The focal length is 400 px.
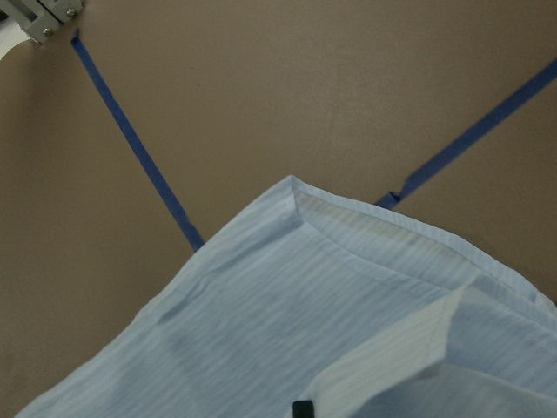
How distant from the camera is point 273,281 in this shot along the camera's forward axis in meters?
0.259

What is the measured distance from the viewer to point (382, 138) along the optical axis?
0.274 metres

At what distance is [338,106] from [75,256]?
23.8 cm

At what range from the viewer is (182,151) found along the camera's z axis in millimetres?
326

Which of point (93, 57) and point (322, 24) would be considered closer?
point (322, 24)

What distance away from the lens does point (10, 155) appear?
0.392 metres

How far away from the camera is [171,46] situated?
373mm

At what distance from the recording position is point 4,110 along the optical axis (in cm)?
41.9

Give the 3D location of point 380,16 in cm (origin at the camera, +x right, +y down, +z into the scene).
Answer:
(7.8, -14.7, 31.1)

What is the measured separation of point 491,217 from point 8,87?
0.479 meters

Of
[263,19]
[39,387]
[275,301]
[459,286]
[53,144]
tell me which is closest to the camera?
[459,286]

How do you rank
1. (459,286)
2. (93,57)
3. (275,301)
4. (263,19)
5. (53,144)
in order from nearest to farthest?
(459,286) < (275,301) < (263,19) < (53,144) < (93,57)

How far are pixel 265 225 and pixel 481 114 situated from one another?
15.7cm

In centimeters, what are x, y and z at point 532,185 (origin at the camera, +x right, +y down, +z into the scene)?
(14.7, -1.3, 23.4)

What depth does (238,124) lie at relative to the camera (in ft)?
1.041

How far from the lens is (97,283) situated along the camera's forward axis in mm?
307

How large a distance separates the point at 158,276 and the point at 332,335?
0.438 feet

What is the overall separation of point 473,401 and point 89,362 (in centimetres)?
24.2

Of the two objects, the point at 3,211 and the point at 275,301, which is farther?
the point at 3,211

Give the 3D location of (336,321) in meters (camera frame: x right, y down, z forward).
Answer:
(0.033, 0.067, 0.238)

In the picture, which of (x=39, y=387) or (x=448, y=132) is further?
(x=39, y=387)

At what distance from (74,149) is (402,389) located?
0.331 metres

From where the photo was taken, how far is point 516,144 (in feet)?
0.802
